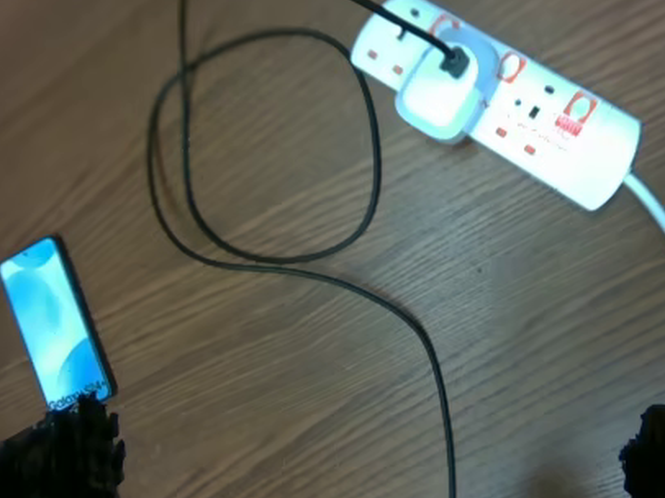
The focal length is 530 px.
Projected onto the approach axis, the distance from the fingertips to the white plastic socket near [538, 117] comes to 11.0 inches.
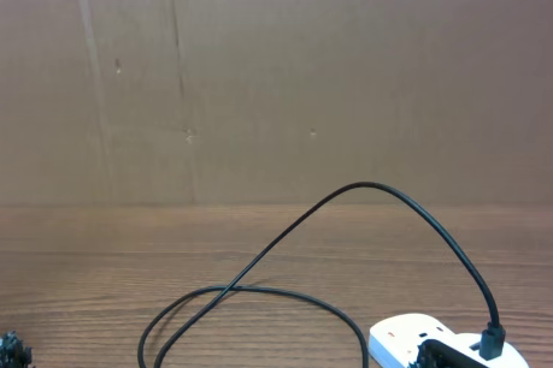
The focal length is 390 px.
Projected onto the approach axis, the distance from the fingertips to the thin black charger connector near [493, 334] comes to 4.4 inches.
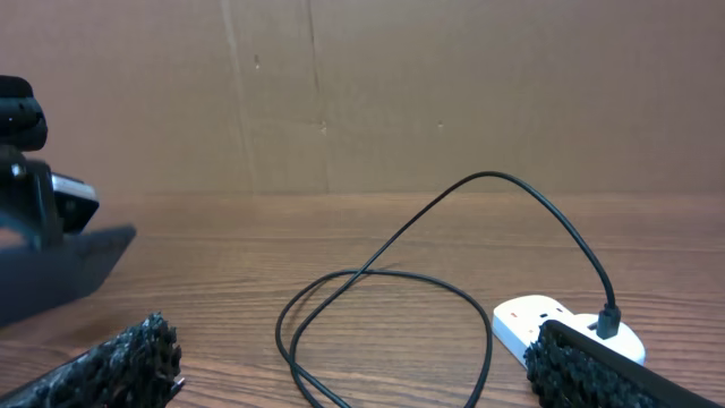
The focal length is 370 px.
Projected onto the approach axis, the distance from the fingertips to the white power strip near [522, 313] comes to 6.9 inches.
